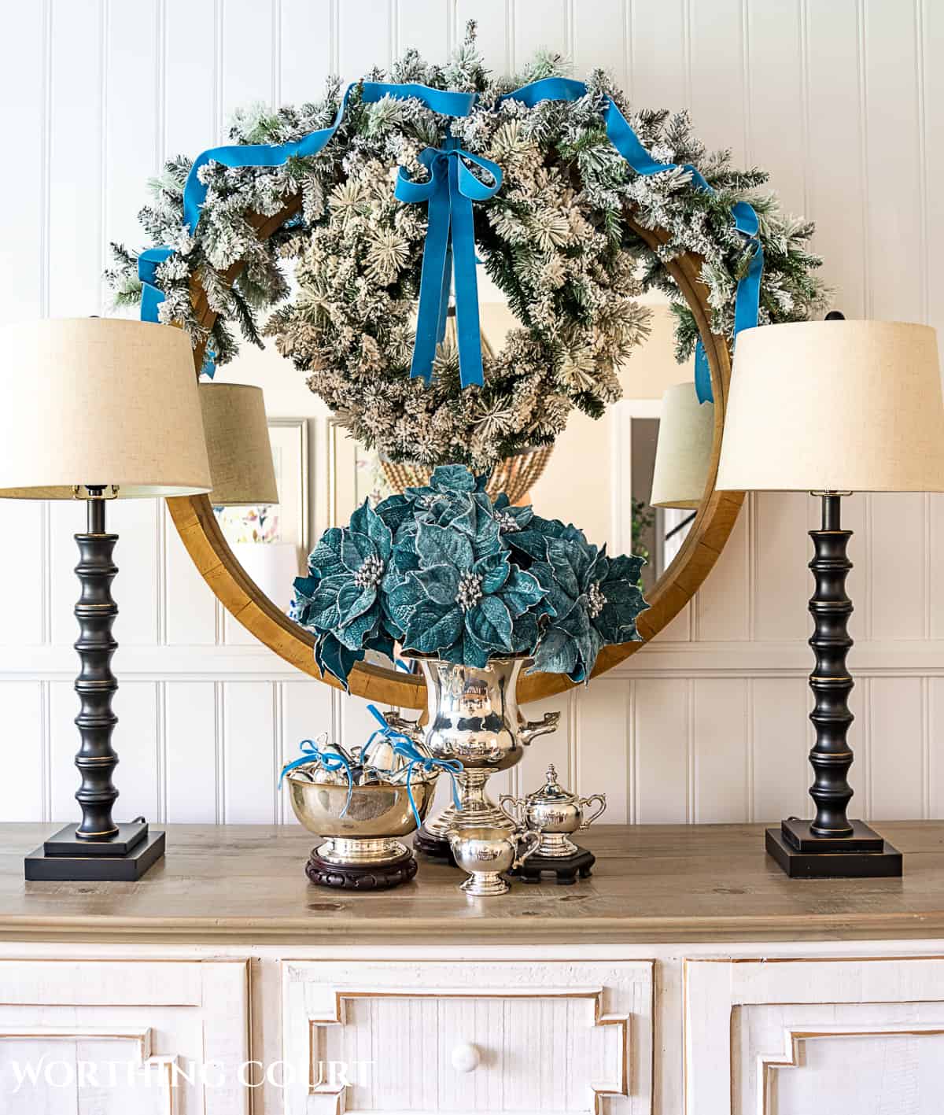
Is the silver sugar bowl with lid at (x=553, y=815)'s width under 0.3 meters? Format: JSON
=> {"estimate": true}
I'm curious how long the dark wood stand at (x=97, y=727) is. Report lengths in metres. A rough figure will do. Format: JSON
=> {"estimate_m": 0.5}
Where along the depth axis is the silver paul revere bowl at (x=360, y=816), counting from the camera, in metres? A rough figure will do. Format: JSON
=> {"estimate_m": 2.0}
